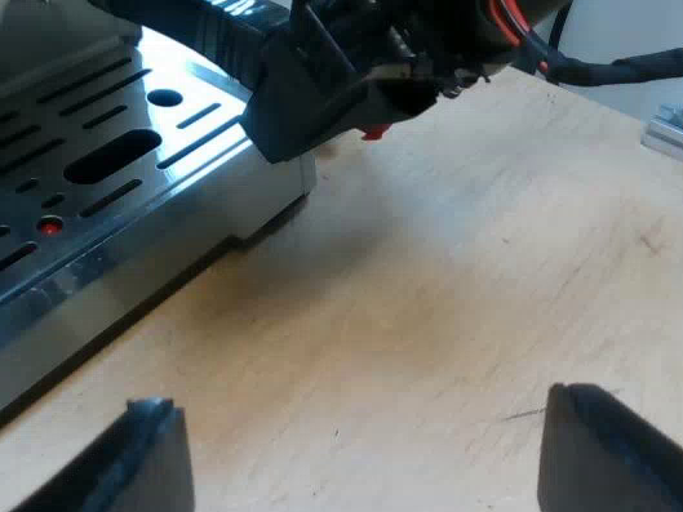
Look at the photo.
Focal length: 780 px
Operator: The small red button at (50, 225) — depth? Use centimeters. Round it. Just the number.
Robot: 34
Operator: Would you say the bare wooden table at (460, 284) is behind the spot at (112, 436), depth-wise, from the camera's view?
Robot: yes
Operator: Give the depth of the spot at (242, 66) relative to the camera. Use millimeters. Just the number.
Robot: 270
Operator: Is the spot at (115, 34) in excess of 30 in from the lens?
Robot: no
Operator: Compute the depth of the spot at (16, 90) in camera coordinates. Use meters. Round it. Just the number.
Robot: 0.40
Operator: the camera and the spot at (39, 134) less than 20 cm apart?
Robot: no
